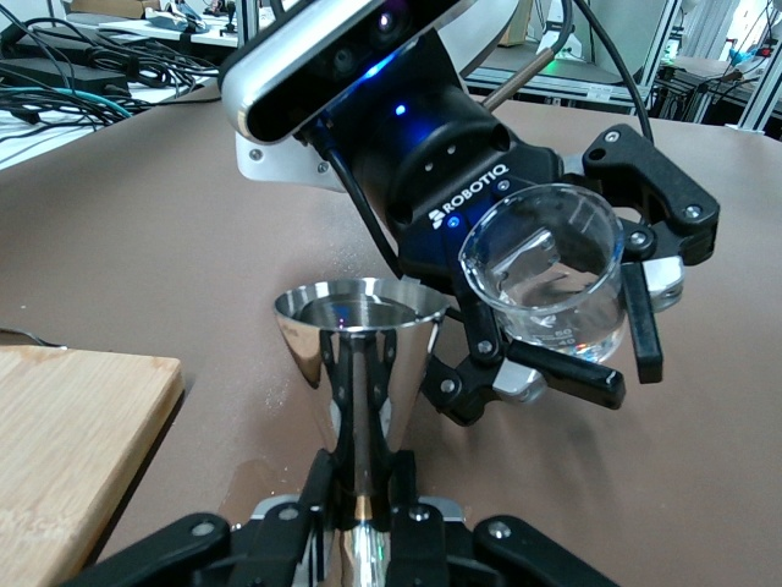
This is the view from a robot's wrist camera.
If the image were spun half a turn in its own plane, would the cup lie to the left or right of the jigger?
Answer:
left
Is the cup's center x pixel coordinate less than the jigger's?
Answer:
no
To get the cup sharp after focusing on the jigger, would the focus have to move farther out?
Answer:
yes
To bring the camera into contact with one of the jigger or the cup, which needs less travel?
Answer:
the jigger
